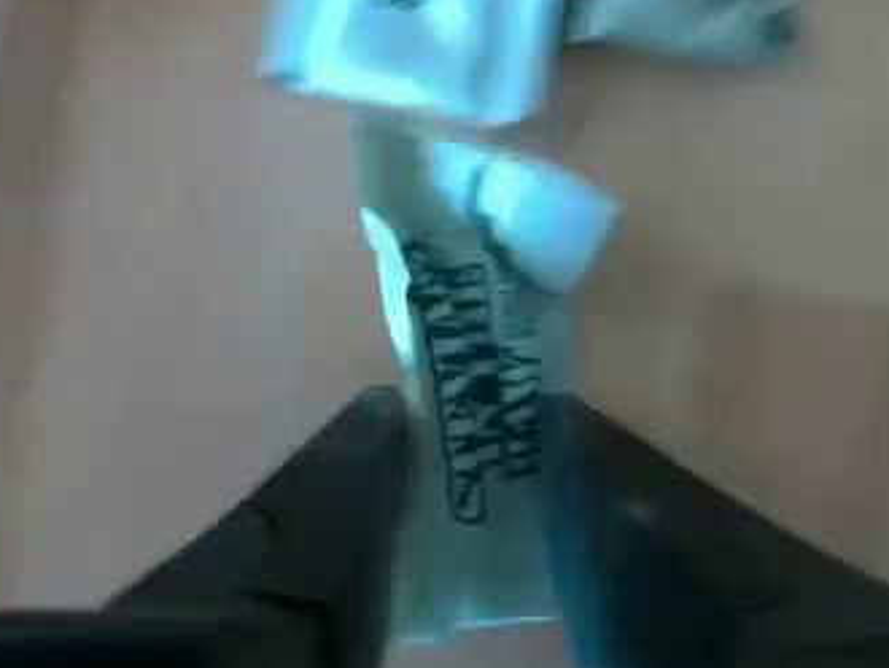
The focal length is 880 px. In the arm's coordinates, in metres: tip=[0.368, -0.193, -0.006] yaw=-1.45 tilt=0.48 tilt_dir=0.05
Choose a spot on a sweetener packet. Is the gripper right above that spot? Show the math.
Sweetener packet: at (418, 1)
Spot straight below the gripper: (477, 443)
Error right in the image ~ -0.008 m
Error up in the image ~ 0.050 m
Image right, in the arm's axes = (cos(yaw), sin(yaw)) = (cos(-1.45), sin(-1.45)) = (0.121, -0.993)
Image up, in the arm's axes = (-sin(yaw), cos(yaw)) = (0.993, 0.121)
Move = error right * image right + error up * image up = -0.008 * (0.121, -0.993) + 0.050 * (0.993, 0.121) = (0.049, 0.014) m
Goal = tip + move = (0.368, -0.193) + (0.049, 0.014) = (0.417, -0.179) m
Length of the move = sqrt(0.049**2 + 0.014**2) = 0.051 m
Lined up (within 0.02 m)? 0.051 >= 0.02, so no
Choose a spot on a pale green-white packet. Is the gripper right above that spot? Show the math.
Pale green-white packet: at (483, 219)
Spot straight below the gripper: (477, 443)
Error right in the image ~ -0.001 m
Error up in the image ~ 0.024 m
Image right, in the arm's axes = (cos(yaw), sin(yaw)) = (cos(-1.45), sin(-1.45)) = (0.121, -0.993)
Image up, in the arm's axes = (-sin(yaw), cos(yaw)) = (0.993, 0.121)
Move = error right * image right + error up * image up = -0.001 * (0.121, -0.993) + 0.024 * (0.993, 0.121) = (0.024, 0.004) m
Goal = tip + move = (0.368, -0.193) + (0.024, 0.004) = (0.392, -0.189) m
Length of the move = sqrt(0.024**2 + 0.004**2) = 0.024 m
Lined up (within 0.02 m)? 0.024 >= 0.02, so no
